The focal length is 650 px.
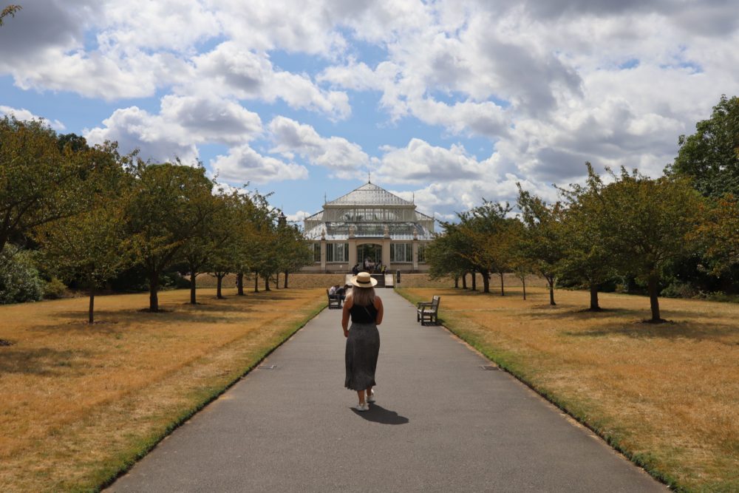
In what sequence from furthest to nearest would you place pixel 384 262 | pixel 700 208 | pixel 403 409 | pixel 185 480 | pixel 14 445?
pixel 384 262 > pixel 700 208 > pixel 403 409 > pixel 14 445 > pixel 185 480

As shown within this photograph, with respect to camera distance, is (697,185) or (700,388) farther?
(697,185)

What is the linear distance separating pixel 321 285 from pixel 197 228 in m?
36.1

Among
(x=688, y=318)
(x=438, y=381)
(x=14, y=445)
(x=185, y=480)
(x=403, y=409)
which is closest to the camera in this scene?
(x=185, y=480)

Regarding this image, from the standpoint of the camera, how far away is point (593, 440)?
6.73 meters

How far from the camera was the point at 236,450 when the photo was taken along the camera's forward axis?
632 cm

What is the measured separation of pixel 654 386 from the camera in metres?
9.54

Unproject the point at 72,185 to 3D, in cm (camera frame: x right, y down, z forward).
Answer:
(-754, -156, 1648)

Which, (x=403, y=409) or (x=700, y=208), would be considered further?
(x=700, y=208)

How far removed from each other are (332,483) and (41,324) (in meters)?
18.8

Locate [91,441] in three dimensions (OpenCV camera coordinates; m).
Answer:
(-2.82, 1.98, 6.59)

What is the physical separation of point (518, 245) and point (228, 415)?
19871mm

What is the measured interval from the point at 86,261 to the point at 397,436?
16.1 meters

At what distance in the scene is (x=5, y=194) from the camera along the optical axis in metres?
14.6

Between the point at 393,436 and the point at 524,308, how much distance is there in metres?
22.8

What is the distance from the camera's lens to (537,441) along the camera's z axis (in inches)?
263

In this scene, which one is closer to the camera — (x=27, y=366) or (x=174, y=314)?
(x=27, y=366)

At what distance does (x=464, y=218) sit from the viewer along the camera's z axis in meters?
45.6

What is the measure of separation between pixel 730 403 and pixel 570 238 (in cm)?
1321

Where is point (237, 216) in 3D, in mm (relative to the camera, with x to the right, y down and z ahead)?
(-6309, -1414, 31094)

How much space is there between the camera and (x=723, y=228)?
602 inches

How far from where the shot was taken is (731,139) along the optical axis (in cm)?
4009

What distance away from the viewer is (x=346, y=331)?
842 centimetres
